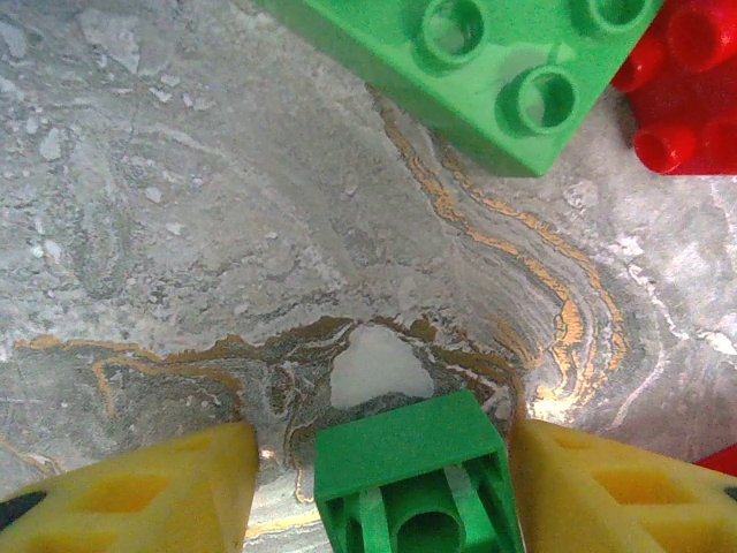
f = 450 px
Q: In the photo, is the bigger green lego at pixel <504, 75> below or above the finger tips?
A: above
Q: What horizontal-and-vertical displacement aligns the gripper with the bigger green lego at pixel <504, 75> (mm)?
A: right: 17 mm and up: 70 mm
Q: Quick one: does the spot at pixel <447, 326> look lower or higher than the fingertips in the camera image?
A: higher
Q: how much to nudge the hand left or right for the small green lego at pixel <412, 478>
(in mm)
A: right: 6 mm
